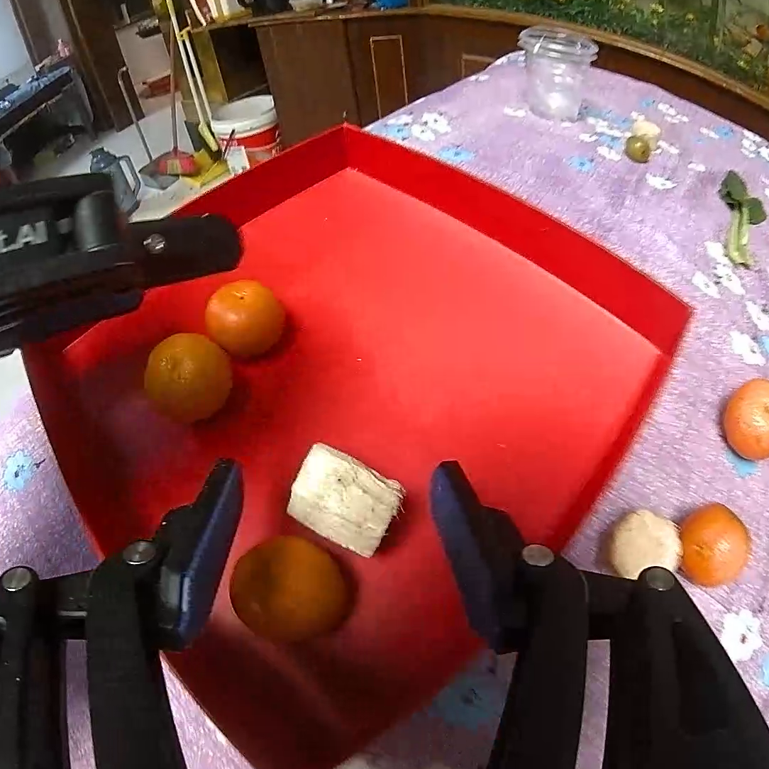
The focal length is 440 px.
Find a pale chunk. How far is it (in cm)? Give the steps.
Position in the image: (345, 508)
Opposite edges: (296, 474), (390, 526)
Apparent size = sqrt((390 - 296)**2 + (526 - 474)**2) = 107 px
Actual size ~ 3.3 cm
Depth = focal length * actual size / apparent size = 440 * 3.3 / 107 = 13.6 cm
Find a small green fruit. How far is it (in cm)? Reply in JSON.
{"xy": [638, 147], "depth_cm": 27.1}
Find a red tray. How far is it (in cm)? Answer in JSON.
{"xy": [484, 206], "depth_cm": 21.3}
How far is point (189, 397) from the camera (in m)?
0.156
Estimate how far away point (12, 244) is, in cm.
6.1
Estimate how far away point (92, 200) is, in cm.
6.8
